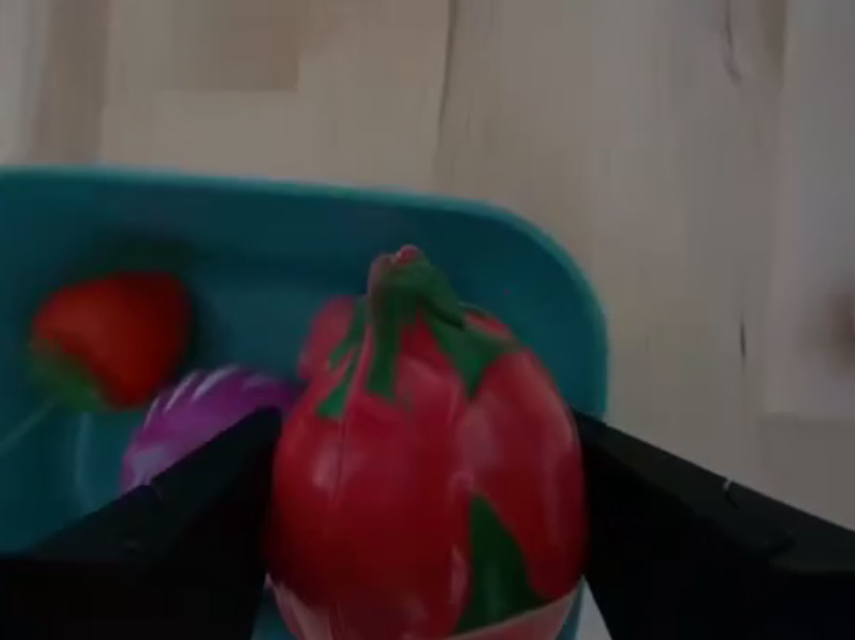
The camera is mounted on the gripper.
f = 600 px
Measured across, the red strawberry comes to 39 millimeters.
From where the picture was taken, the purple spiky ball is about 136 millimeters away.
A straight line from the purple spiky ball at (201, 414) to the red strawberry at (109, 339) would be 34 millimeters long.
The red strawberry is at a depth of 149 millimeters.
